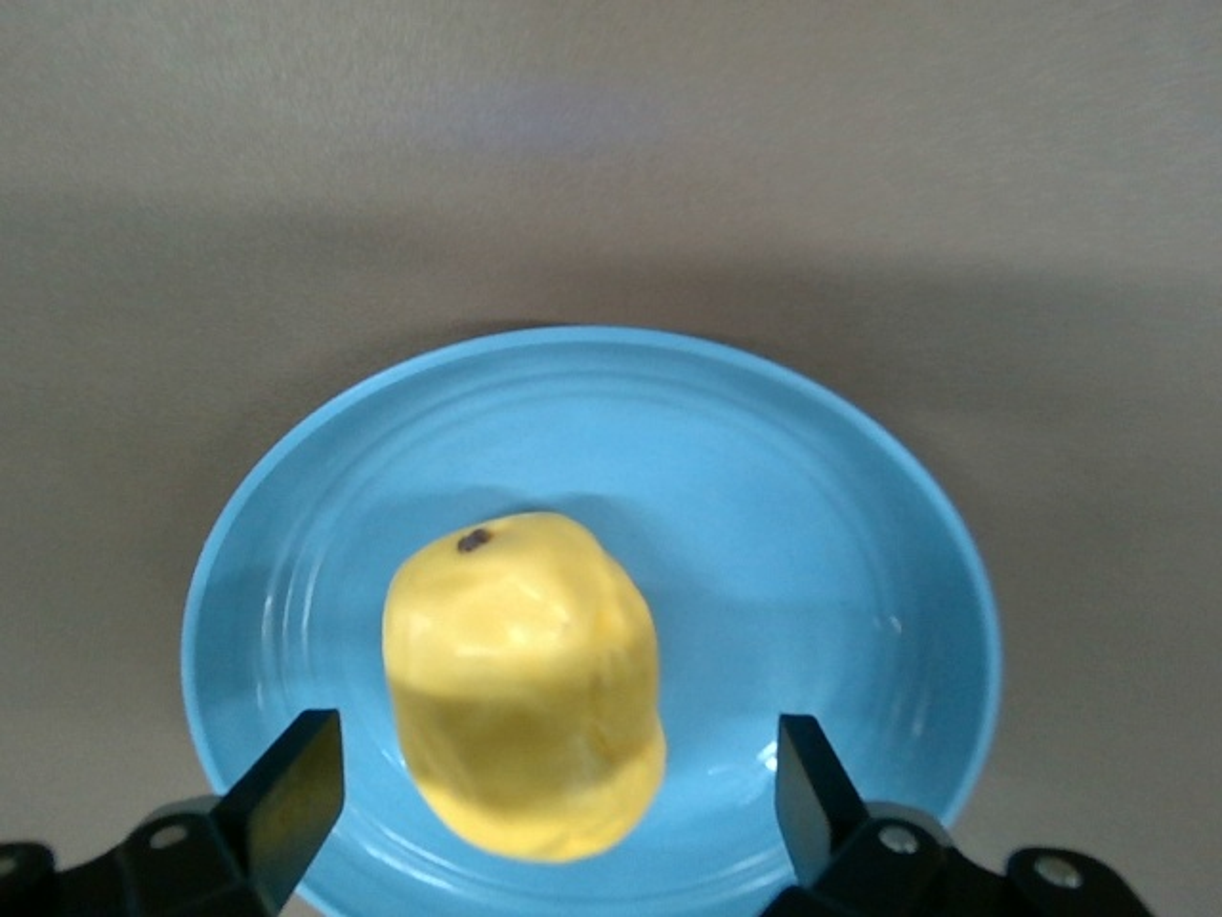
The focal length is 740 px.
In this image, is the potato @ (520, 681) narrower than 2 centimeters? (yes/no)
No.
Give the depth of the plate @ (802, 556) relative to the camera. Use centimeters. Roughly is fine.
About 18 centimeters.
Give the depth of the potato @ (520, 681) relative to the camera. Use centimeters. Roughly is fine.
About 15 centimeters.
